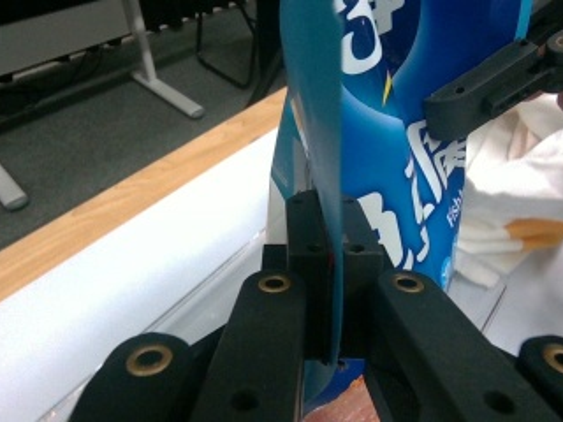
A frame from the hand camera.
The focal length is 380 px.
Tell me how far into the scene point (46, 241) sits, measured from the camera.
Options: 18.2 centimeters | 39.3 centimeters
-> 39.3 centimeters
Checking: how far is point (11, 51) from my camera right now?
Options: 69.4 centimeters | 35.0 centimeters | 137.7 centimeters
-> 137.7 centimeters
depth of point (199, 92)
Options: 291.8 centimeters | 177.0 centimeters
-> 177.0 centimeters
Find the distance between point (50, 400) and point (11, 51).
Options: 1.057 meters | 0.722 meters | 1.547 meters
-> 1.547 meters
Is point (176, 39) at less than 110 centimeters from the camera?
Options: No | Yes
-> No
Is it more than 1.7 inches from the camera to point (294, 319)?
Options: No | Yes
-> Yes
